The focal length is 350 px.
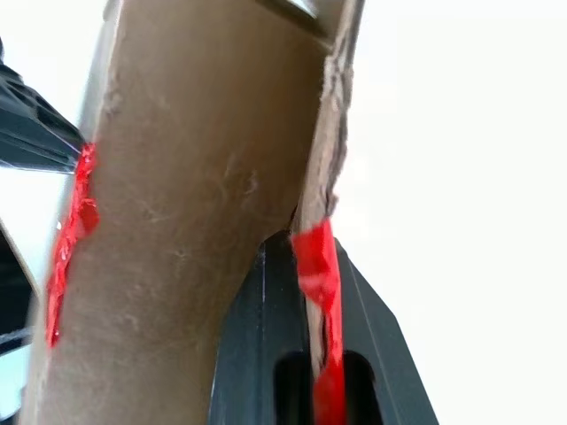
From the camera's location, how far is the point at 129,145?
0.09m

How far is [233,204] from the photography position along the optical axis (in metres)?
0.10

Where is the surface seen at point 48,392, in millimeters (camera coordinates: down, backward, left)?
(45, -85, 57)

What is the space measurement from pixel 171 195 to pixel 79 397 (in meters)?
0.06

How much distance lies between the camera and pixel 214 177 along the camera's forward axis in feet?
0.31

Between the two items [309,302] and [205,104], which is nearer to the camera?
[309,302]

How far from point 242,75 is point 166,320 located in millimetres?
69

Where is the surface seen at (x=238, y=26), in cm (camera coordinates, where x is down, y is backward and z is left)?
(-5.0, -9.3, 1.1)

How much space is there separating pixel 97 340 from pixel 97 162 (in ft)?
0.15

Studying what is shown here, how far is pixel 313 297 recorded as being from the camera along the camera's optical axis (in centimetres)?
6.6

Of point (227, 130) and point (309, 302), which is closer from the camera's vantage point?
point (309, 302)

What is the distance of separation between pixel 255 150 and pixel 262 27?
34mm

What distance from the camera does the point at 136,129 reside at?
8.5 centimetres

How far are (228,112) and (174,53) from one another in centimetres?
1.9

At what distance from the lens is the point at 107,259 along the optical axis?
8.6 cm

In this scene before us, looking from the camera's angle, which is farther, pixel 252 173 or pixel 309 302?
pixel 252 173

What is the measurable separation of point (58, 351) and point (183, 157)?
56mm

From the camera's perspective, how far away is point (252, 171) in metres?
0.10

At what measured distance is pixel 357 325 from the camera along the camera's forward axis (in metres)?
0.06

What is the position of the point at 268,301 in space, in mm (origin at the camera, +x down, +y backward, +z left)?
(17, -65, 2)

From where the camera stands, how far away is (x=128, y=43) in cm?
8.2
